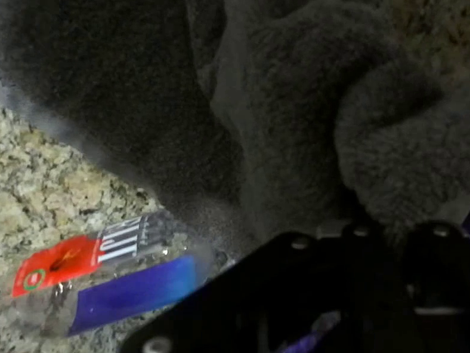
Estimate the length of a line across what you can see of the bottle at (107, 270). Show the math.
True size ≈ 7.3 cm
Edges: (95, 232), (122, 319)
Size in pixels = √((122 - 95)² + (319 - 232)²) = 91 px
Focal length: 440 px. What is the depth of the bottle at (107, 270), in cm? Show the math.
Depth = focal length · true size / size in pixels = 440 · 7.3 / 91 = 35.3 cm
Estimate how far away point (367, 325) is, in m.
0.082
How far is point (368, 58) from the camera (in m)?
0.145
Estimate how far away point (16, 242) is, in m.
0.350
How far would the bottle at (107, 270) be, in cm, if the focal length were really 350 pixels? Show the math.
Depth = focal length · true size / size in pixels = 350 · 7.3 / 91 = 28.1 cm
